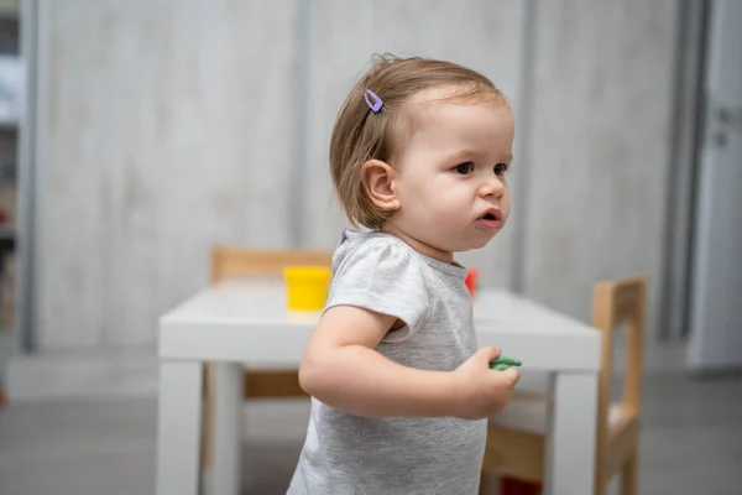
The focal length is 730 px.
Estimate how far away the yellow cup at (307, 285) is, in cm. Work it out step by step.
Edges: (283, 276), (331, 276)
Actual size ≈ 7.5 cm
Apparent size = 331 - 283 = 48 px
Distance = focal length · actual size / apparent size = 730 · 7.5 / 48 = 114.1 cm
